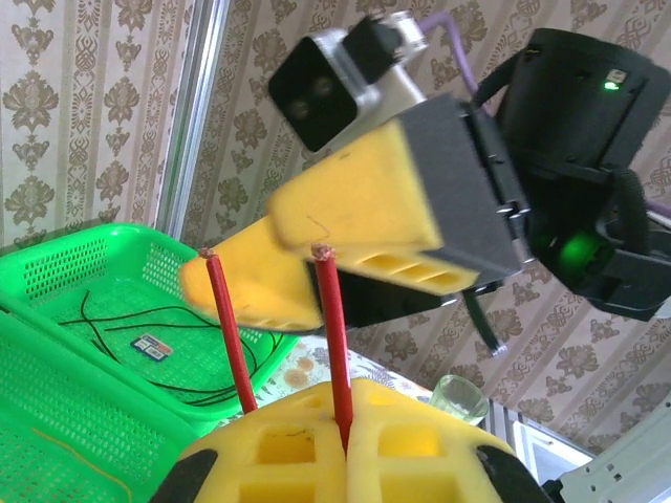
lens-to-pixel (369, 196) distance	4 inches.
extra camera distance pixel (600, 268) compared to pixel (493, 129)	2 inches.
range to pixel (269, 114)	28 inches.
pixel (27, 244) depth estimate	23 inches.
pixel (284, 304) camera depth	7 inches.
estimated depth of pixel (232, 230)	33 inches.
